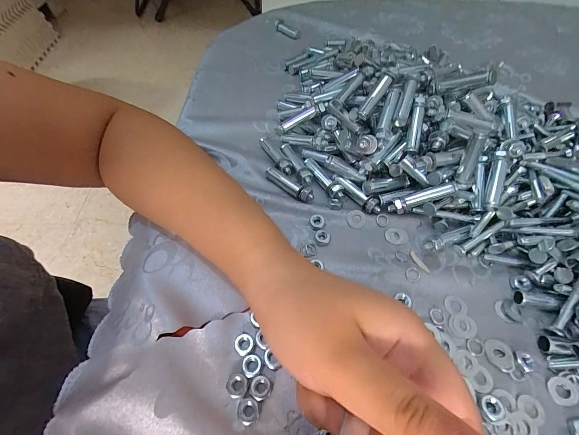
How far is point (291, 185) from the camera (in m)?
0.260
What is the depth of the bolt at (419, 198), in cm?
24.0
